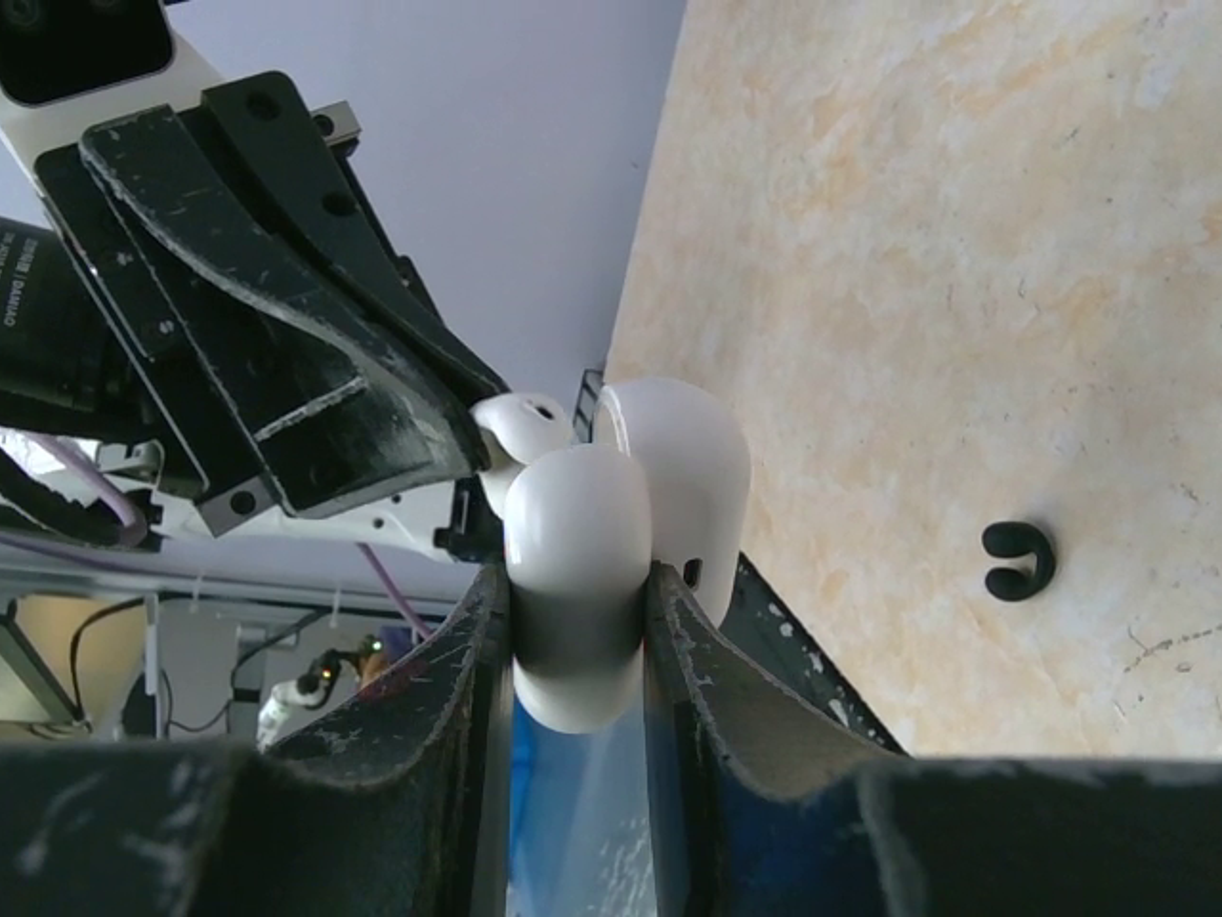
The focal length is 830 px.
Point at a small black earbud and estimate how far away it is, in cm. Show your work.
Position in the image: (1011, 539)
Edges: (1018, 522), (1018, 600)
Span in pixels = 600 - 522 = 78 px
Actual span ≈ 2.6 cm
Distance = focal length * actual span / span in pixels = 830 * 2.6 / 78 = 27.7 cm
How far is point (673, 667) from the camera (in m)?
0.10
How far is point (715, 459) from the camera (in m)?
0.14
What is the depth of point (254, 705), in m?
0.90
